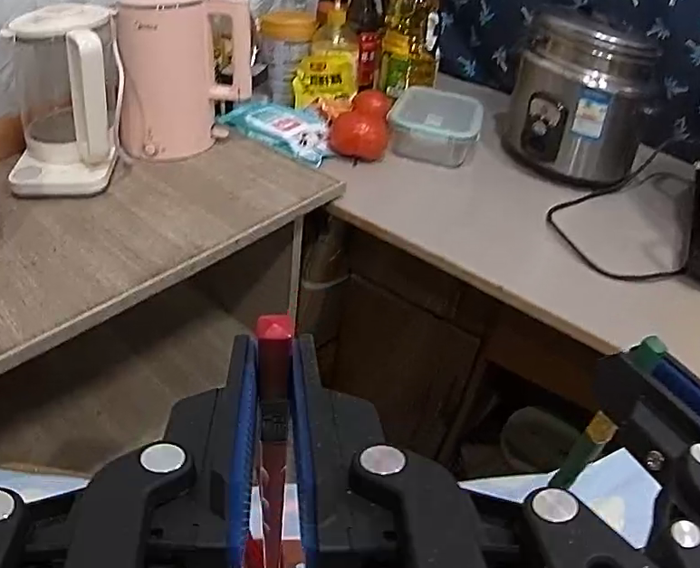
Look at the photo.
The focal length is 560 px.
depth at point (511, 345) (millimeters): 793
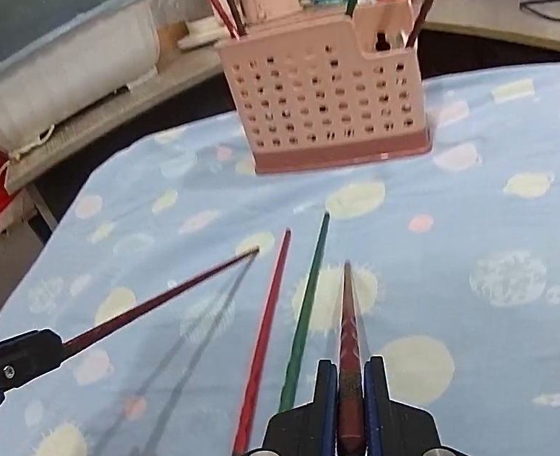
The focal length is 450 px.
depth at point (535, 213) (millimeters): 296
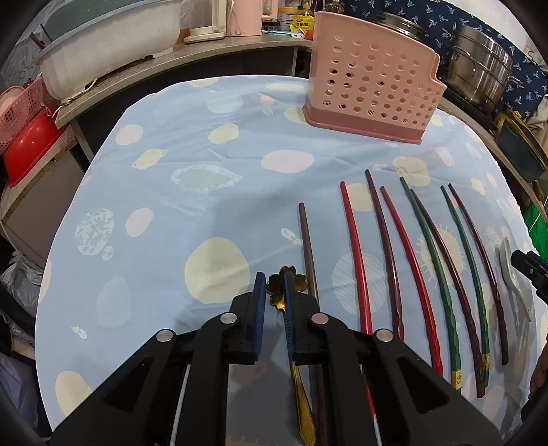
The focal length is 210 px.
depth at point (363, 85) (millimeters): 188
